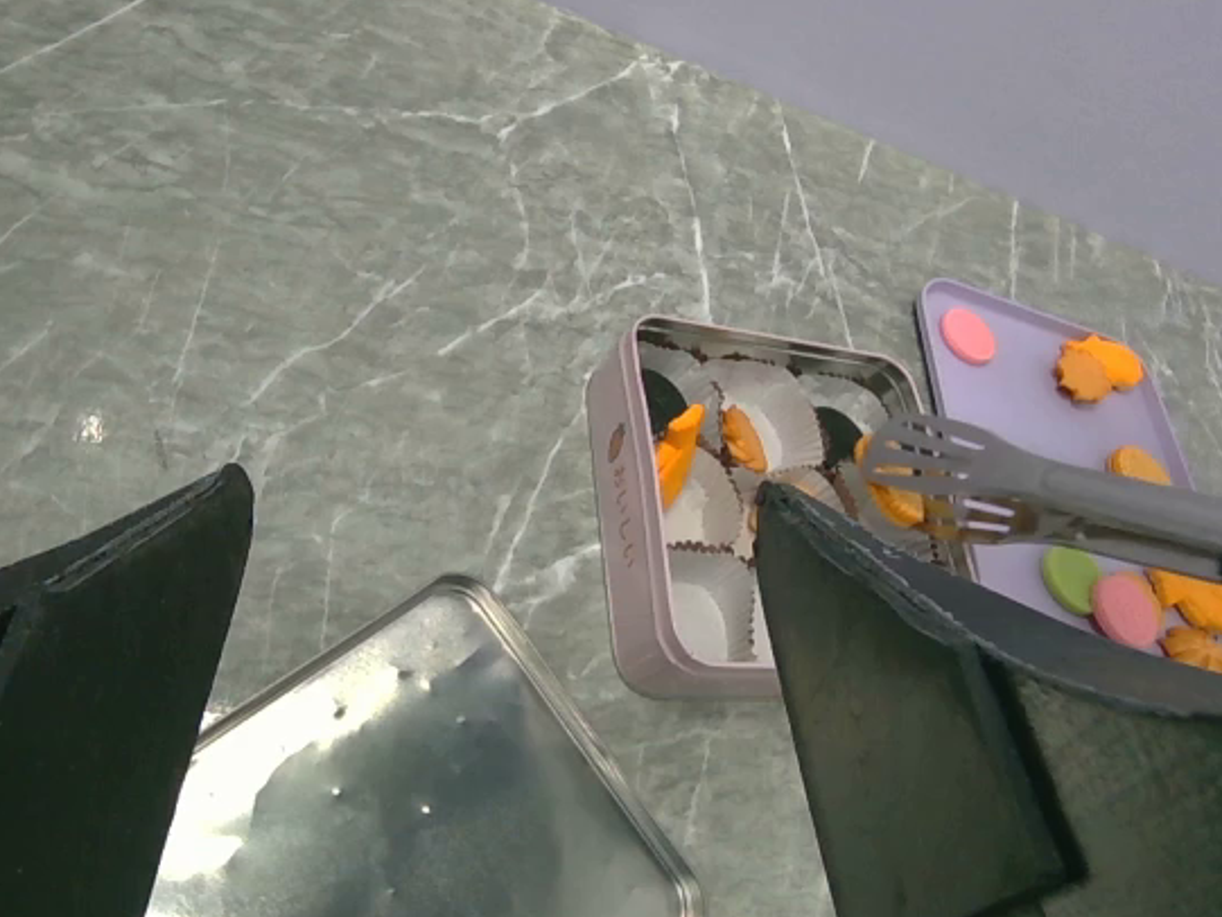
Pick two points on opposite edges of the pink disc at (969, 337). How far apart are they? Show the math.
Actual span ≈ 4.5 cm
Edge pixels: (944, 313), (991, 359)
Apparent span = √((991 − 944)² + (359 − 313)²) = 66 px
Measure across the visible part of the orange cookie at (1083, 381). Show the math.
Actual span ≈ 4.3 cm
Edge pixels: (1067, 348), (1094, 403)
Apparent span = √((1094 − 1067)² + (403 − 348)²) = 61 px
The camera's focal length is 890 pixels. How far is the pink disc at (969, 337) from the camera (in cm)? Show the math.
Depth = focal length × actual span ÷ apparent span = 890 × 4.5 ÷ 66 = 60.7 cm
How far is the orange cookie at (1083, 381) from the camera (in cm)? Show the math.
Depth = focal length × actual span ÷ apparent span = 890 × 4.3 ÷ 61 = 62.7 cm
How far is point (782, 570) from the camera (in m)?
0.134
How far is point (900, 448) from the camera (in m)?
0.458
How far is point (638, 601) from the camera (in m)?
0.403
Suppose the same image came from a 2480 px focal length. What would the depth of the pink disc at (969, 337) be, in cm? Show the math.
Depth = focal length × actual span ÷ apparent span = 2480 × 4.5 ÷ 66 = 169.1 cm
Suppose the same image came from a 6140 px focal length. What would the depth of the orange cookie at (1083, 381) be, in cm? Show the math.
Depth = focal length × actual span ÷ apparent span = 6140 × 4.3 ÷ 61 = 432.8 cm
